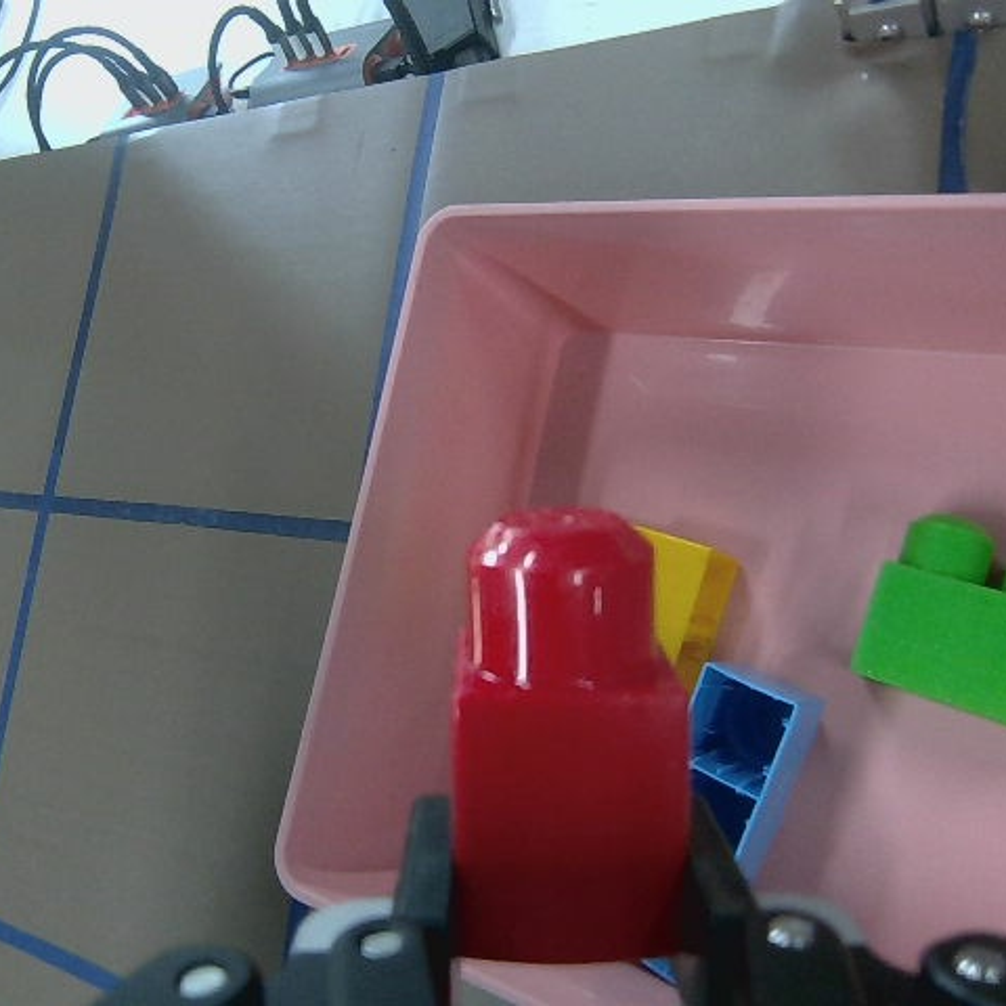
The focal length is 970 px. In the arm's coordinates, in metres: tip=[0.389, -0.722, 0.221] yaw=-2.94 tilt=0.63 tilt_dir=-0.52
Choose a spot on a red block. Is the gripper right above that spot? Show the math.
Red block: at (573, 795)
Where the gripper would land: (558, 853)
Error right in the picture ≈ 0.013 m
Error up in the picture ≈ 0.010 m
Picture right, in the arm's axes = (cos(yaw), sin(yaw)) = (cos(-2.94), sin(-2.94)) = (-0.980, -0.200)
Picture up, in the arm's axes = (-sin(yaw), cos(yaw)) = (0.200, -0.980)
Move = error right × picture right + error up × picture up = 0.013 × (-0.980, -0.200) + 0.010 × (0.200, -0.980) = (-0.011, -0.012) m
Goal = tip + move = (0.389, -0.722) + (-0.011, -0.012) = (0.378, -0.734) m
Distance to move = √((-0.011)² + (-0.012)²) = 0.016 m
Lined up (within 0.02 m)? 0.016 < 0.02, so yes
